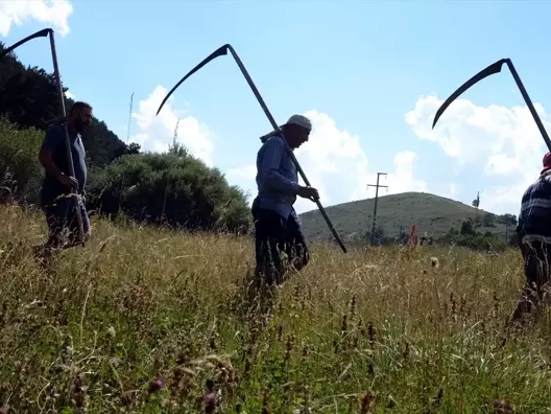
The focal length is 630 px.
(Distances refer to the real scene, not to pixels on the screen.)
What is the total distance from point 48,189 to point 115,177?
1384cm

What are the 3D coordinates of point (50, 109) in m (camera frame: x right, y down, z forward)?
(-9.02, -3.92, 25.64)

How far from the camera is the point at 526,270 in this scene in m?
5.15

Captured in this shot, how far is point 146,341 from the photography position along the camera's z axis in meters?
3.20

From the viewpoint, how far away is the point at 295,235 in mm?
5279

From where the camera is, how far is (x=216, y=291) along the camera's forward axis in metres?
4.52

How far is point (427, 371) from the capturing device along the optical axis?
2772 millimetres

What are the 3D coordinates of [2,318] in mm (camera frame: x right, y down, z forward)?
(-1198, 488, 2815)

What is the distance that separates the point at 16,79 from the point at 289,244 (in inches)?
913

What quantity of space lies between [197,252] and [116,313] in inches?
122

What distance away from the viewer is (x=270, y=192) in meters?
5.20

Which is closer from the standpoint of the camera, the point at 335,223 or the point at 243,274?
the point at 243,274

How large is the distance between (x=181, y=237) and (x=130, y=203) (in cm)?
1023

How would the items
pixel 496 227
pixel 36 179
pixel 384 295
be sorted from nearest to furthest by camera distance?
pixel 384 295 < pixel 36 179 < pixel 496 227

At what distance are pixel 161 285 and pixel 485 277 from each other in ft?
12.3

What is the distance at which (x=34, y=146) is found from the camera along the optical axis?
16.6 m

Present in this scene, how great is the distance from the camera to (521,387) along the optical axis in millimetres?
2892

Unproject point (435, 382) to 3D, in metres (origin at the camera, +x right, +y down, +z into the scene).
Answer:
(0.71, 0.77, 2.77)

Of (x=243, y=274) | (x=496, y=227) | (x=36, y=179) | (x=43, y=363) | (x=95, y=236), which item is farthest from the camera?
(x=496, y=227)

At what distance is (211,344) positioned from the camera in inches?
106

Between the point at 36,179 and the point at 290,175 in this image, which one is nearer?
the point at 290,175

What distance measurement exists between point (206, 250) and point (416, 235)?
2340 mm

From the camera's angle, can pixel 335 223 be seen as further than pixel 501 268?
Yes
